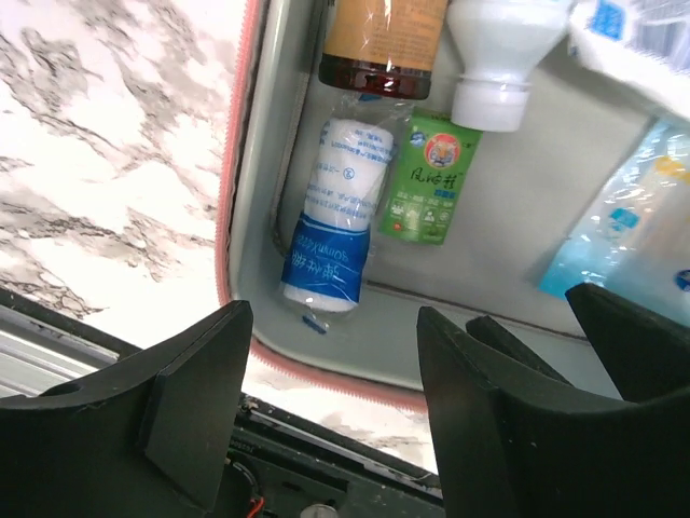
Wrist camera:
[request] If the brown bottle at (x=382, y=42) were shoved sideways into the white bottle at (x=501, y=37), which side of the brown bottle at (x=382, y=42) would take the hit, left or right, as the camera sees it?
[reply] Right.
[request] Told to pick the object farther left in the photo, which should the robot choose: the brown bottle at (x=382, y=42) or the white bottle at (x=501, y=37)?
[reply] The brown bottle.
